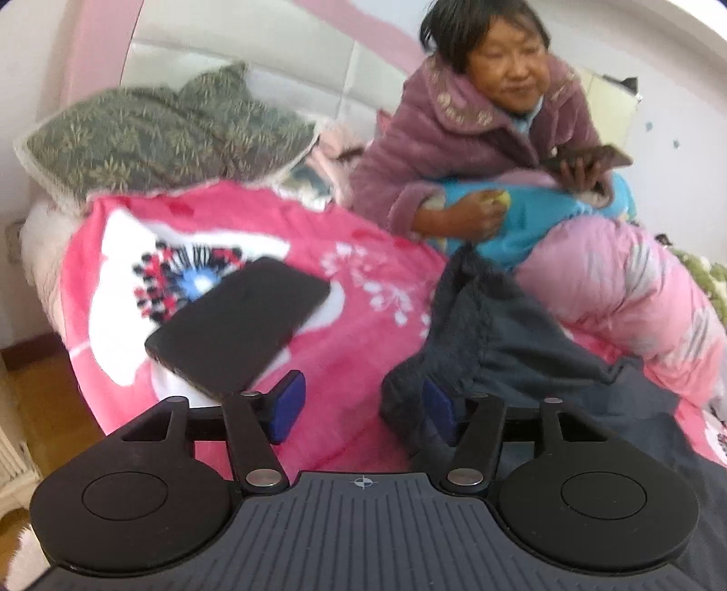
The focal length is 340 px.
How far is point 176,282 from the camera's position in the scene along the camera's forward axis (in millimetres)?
230

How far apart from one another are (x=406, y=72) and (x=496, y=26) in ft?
2.625

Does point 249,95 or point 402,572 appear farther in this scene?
point 249,95

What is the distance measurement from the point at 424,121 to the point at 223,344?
19.71 inches

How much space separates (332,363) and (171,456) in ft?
0.519

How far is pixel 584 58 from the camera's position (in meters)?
1.567

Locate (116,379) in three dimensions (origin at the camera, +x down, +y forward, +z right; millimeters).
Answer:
(48, 163, -150)

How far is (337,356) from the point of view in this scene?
8.92 inches

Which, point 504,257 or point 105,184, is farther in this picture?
point 504,257

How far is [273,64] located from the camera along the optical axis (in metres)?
0.596

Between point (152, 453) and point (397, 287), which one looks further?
point (397, 287)

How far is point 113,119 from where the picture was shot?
0.292 metres

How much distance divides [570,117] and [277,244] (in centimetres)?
59.2

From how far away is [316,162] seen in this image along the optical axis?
577 millimetres

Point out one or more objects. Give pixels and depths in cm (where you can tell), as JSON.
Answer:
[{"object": "dark trousers", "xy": [523, 346]}, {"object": "black phone", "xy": [241, 328], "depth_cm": 21.6}, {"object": "rolled pink quilt", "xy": [636, 300], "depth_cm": 43.3}, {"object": "seated person", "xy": [459, 150], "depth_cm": 54.6}]

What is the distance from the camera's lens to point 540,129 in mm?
507

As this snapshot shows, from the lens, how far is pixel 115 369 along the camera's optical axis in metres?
0.166

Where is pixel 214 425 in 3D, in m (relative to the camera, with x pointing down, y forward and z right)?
(0.036, 0.087, -0.043)
